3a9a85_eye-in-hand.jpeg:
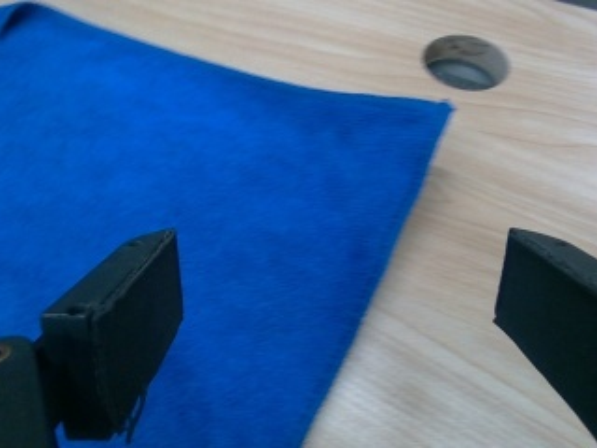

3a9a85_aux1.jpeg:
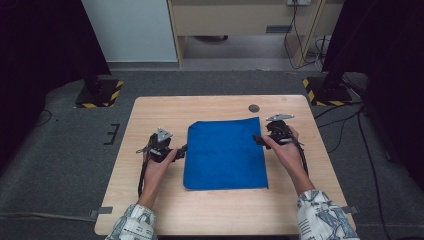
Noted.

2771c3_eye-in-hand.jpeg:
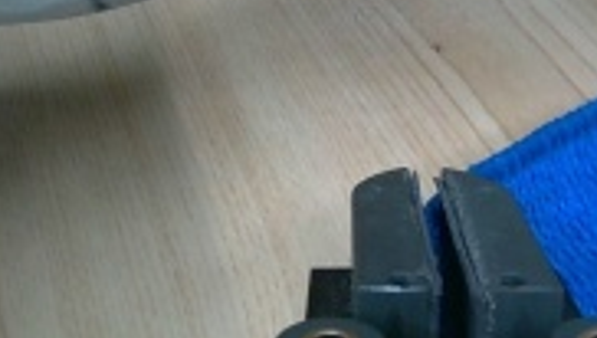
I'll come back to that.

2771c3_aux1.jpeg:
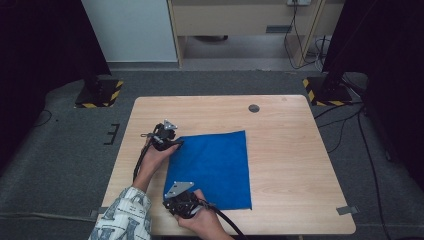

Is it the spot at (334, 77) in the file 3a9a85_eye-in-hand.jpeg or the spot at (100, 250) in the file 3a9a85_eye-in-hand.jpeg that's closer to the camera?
the spot at (100, 250) in the file 3a9a85_eye-in-hand.jpeg
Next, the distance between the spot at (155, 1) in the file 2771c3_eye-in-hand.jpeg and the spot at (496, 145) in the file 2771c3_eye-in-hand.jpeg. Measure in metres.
roughly 0.099 metres
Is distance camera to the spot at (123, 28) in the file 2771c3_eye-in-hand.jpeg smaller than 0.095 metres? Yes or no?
no
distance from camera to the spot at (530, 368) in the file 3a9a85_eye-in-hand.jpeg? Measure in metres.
roughly 0.149 metres
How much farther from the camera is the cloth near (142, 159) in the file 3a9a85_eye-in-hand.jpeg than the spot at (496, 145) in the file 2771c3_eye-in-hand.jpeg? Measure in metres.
0.058 metres
